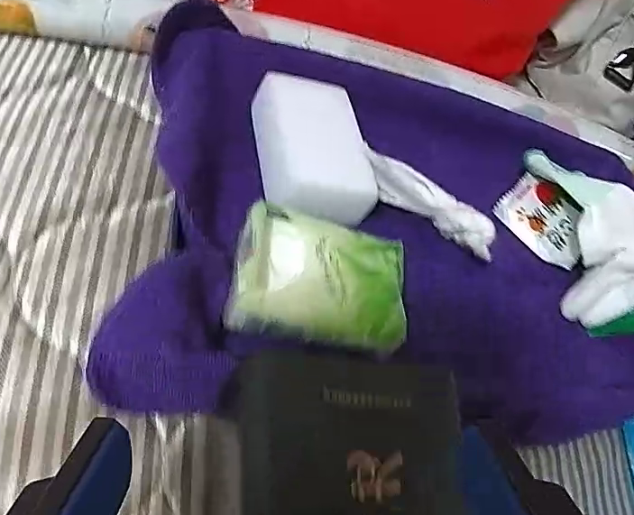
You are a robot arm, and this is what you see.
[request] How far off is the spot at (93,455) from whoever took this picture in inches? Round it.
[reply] 4 inches.
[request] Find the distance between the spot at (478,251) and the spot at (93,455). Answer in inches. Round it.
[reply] 9 inches.
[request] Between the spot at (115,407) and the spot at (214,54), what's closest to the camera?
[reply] The spot at (115,407).
